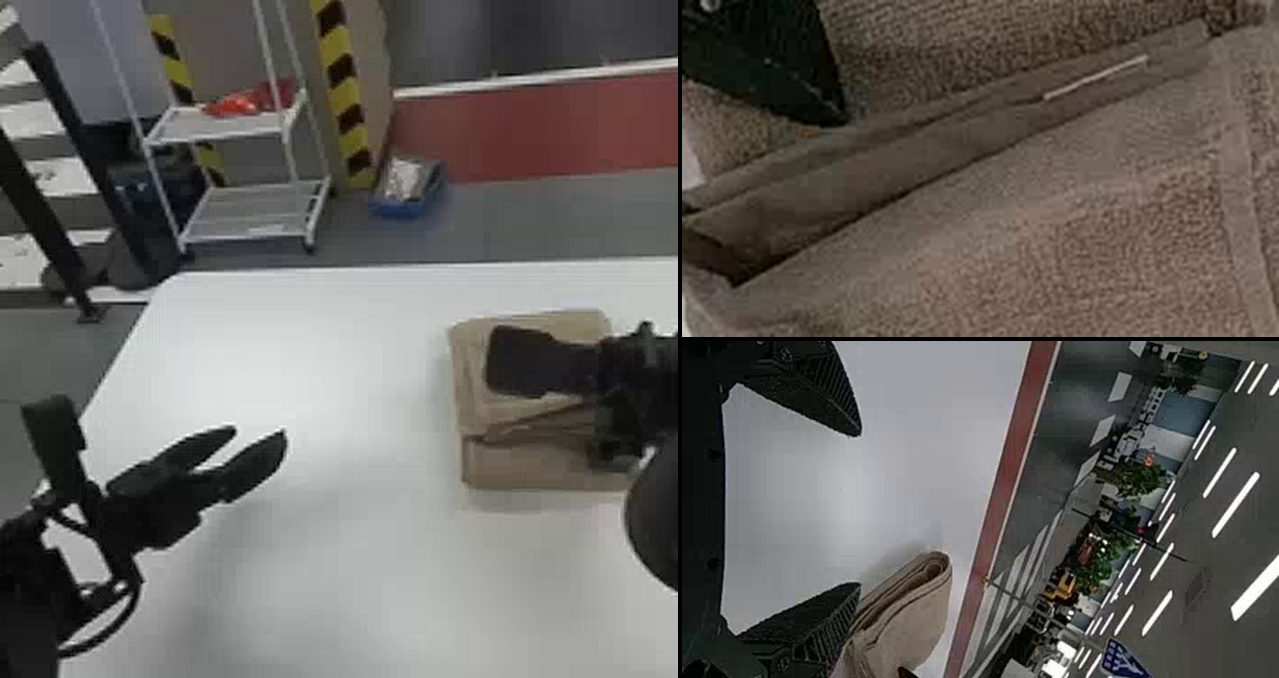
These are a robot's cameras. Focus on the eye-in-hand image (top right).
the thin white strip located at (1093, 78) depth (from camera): 17.8 cm
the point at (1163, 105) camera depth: 16.9 cm
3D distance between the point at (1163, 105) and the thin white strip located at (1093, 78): 2.1 cm
